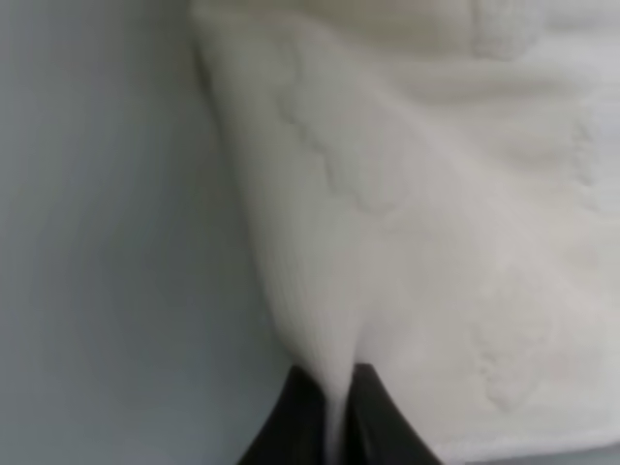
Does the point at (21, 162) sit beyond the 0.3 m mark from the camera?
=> nope
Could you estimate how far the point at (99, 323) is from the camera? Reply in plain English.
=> The camera sees the point at (99, 323) at a depth of 16.5 cm.
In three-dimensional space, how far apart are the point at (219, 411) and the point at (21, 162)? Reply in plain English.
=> The vector from the point at (219, 411) to the point at (21, 162) has a length of 8.7 cm.
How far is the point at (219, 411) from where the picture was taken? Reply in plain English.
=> From the lens, the point at (219, 411) is about 17.2 cm away.
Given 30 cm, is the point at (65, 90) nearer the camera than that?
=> yep
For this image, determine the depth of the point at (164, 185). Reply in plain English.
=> From where the picture was taken, the point at (164, 185) is about 16.0 cm away.
